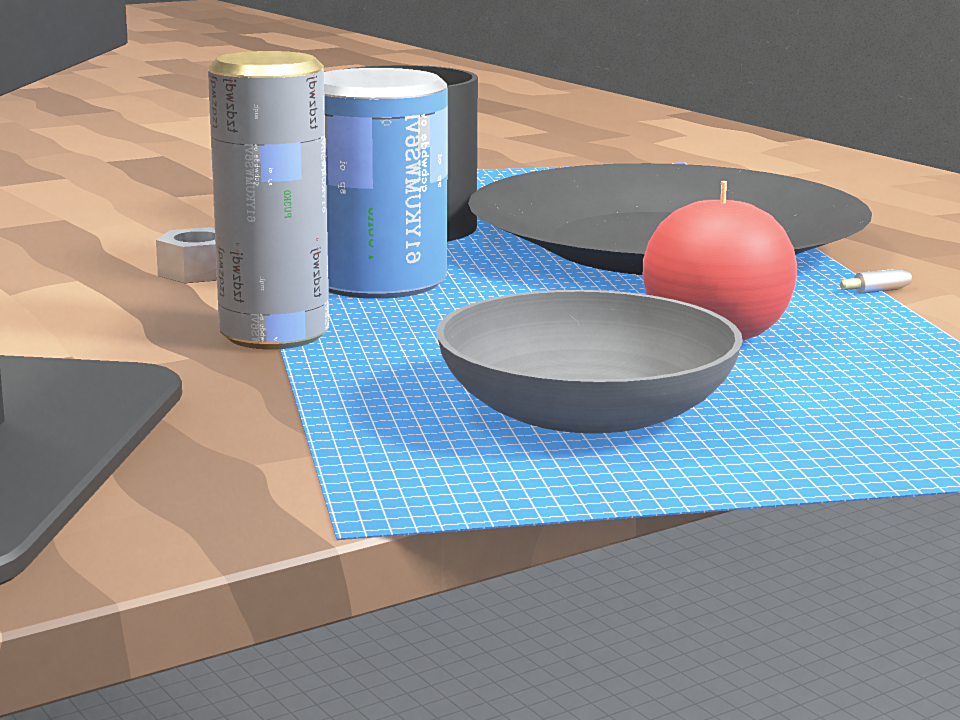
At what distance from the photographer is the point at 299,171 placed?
78.2 centimetres

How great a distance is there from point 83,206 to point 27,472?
0.478 metres

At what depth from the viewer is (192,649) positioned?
1.883 feet

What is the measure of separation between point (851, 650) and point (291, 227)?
62.14 inches

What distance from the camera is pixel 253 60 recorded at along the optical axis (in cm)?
77.9

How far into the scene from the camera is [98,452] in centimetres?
65.5

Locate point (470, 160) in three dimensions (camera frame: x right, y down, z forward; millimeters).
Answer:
(-6, -118, 1005)

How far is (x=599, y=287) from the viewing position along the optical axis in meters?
0.913

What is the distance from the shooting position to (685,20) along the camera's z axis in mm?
3952

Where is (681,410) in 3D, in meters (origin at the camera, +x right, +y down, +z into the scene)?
(0.081, 0.020, 0.687)

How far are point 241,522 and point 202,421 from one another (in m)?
0.108

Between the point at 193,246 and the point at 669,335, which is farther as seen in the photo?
the point at 193,246

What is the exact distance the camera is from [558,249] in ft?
3.039

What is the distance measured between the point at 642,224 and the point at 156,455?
0.435 meters

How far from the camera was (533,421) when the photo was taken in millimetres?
687

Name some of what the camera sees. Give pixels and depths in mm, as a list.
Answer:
- plate (646, 200): 1072 mm
- bowl (588, 351): 771 mm

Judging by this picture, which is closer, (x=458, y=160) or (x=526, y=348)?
(x=526, y=348)
